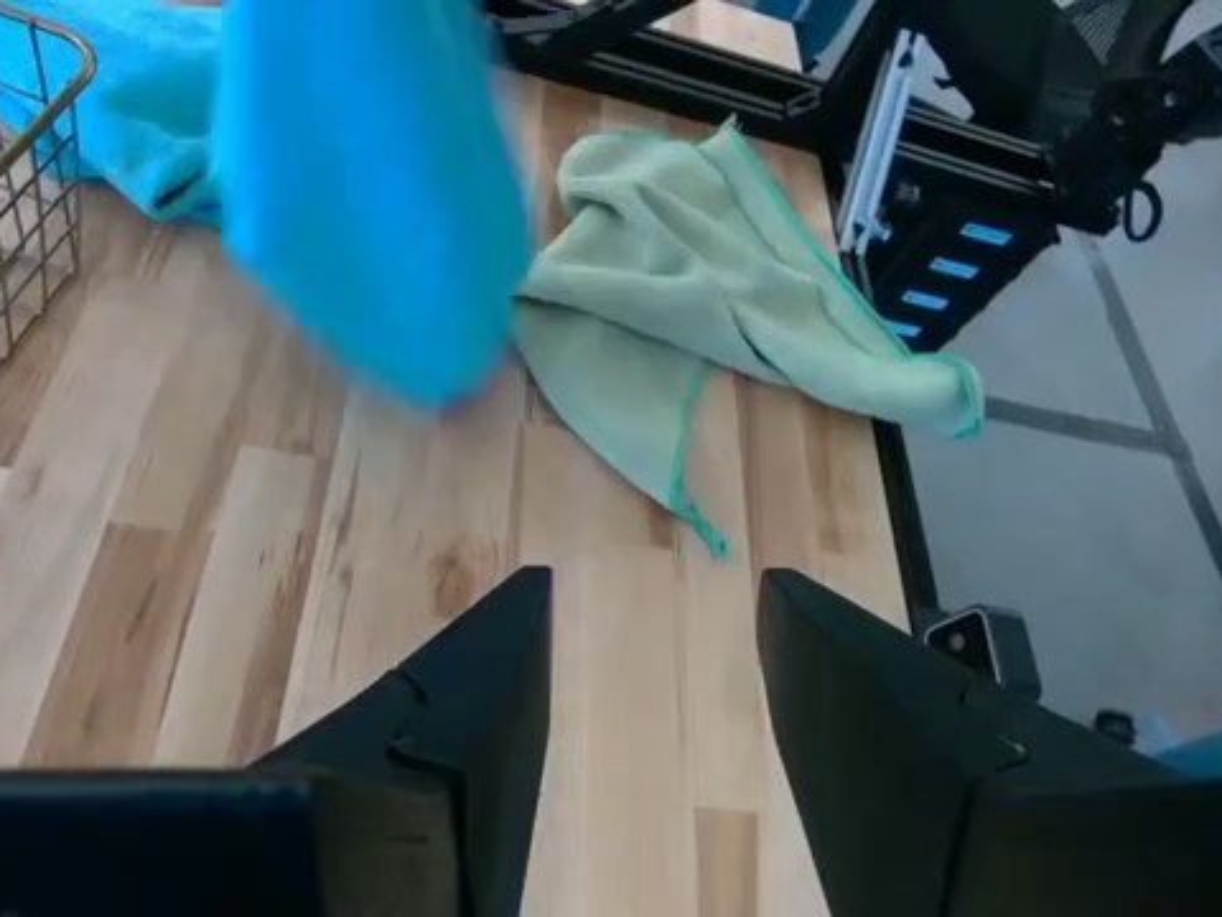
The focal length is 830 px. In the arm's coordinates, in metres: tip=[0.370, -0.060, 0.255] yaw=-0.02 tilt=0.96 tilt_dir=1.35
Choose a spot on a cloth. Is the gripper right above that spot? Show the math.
Cloth: pixel (686, 281)
Going straight down, the gripper lands at: (432, 874)
Gap right in the picture ≈ 0.108 m
Gap up in the picture ≈ 0.313 m
Picture right, in the arm's axes = (cos(yaw), sin(yaw)) = (cos(-0.02), sin(-0.02)) = (1.000, -0.020)
Picture up, in the arm's axes = (-sin(yaw), cos(yaw)) = (0.020, 1.000)
Move = gap right · picture right + gap up · picture up = 0.108 · (1.000, -0.020) + 0.313 · (0.020, 1.000) = (0.114, 0.311) m
Goal = tip + move = (0.370, -0.060) + (0.114, 0.311) = (0.484, 0.251) m
Length of the move = √(0.114² + 0.311²) = 0.331 m
Lined up (within 0.02 m)? 0.331 ≥ 0.02, so no
